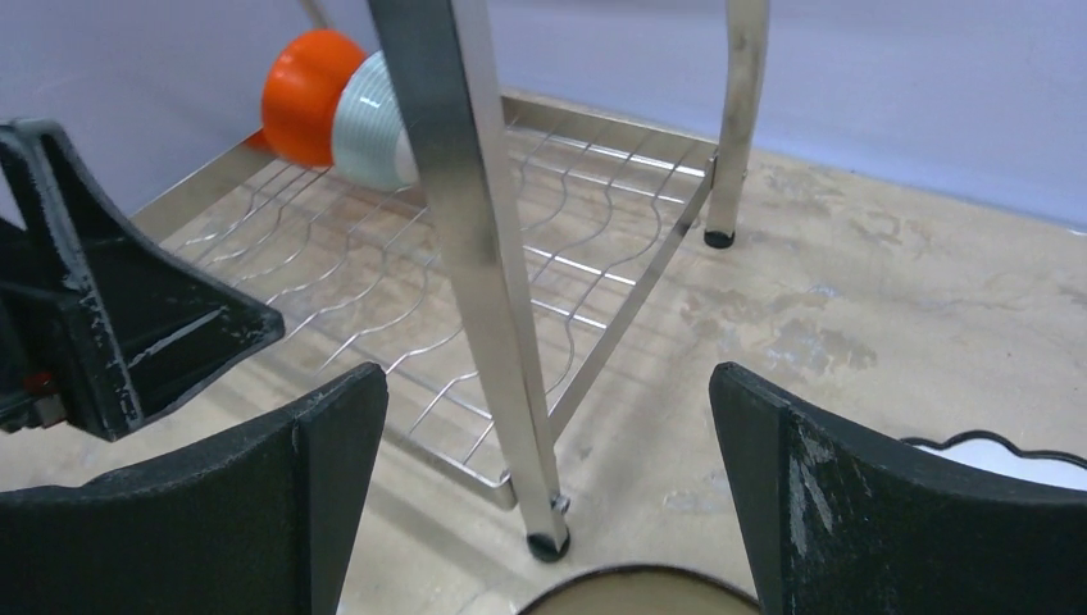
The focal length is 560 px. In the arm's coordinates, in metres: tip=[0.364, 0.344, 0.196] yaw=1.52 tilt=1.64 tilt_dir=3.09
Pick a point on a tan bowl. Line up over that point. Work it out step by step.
Tan bowl: at (628, 590)
Spot straight below the gripper: (594, 587)
Gap right in the image ≈ 0.018 m
Gap up in the image ≈ -0.032 m
Image right, in the arm's axes = (cos(yaw), sin(yaw)) = (cos(1.52), sin(1.52)) = (0.051, 0.999)
Image up, in the arm's axes = (-sin(yaw), cos(yaw)) = (-0.999, 0.051)
Move = gap right · image right + gap up · image up = 0.018 · (0.051, 0.999) + (-0.032) · (-0.999, 0.051) = (0.033, 0.016) m
Goal = tip + move = (0.364, 0.344) + (0.033, 0.016) = (0.397, 0.360) m
Length of the move = √(0.033² + 0.016²) = 0.037 m
Lined up to begin with (within 0.02 m)? 0.037 ≥ 0.02, so no
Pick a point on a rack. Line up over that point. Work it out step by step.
Rack: at (492, 320)
Spot straight below the gripper: (594, 587)
Gap right in the image ≈ -0.014 m
Gap up in the image ≈ 0.011 m
Image right, in the arm's axes = (cos(yaw), sin(yaw)) = (cos(1.52), sin(1.52)) = (0.051, 0.999)
Image up, in the arm's axes = (-sin(yaw), cos(yaw)) = (-0.999, 0.051)
Move = gap right · image right + gap up · image up = -0.014 · (0.051, 0.999) + 0.011 · (-0.999, 0.051) = (-0.012, -0.013) m
Goal = tip + move = (0.364, 0.344) + (-0.012, -0.013) = (0.352, 0.331) m
Length of the move = √((-0.012)² + (-0.013)²) = 0.018 m
Lined up to begin with (within 0.02 m)? 0.018 < 0.02, so yes
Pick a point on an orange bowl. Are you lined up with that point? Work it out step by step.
Orange bowl: at (314, 67)
Spot straight below the gripper: (594, 587)
Gap right in the image ≈ -0.184 m
Gap up in the image ≈ 0.325 m
Image right, in the arm's axes = (cos(yaw), sin(yaw)) = (cos(1.52), sin(1.52)) = (0.051, 0.999)
Image up, in the arm's axes = (-sin(yaw), cos(yaw)) = (-0.999, 0.051)
Move = gap right · image right + gap up · image up = -0.184 · (0.051, 0.999) + 0.325 · (-0.999, 0.051) = (-0.334, -0.167) m
Goal = tip + move = (0.364, 0.344) + (-0.334, -0.167) = (0.030, 0.177) m
Length of the move = √((-0.334)² + (-0.167)²) = 0.373 m
Lined up (within 0.02 m)? 0.373 ≥ 0.02, so no
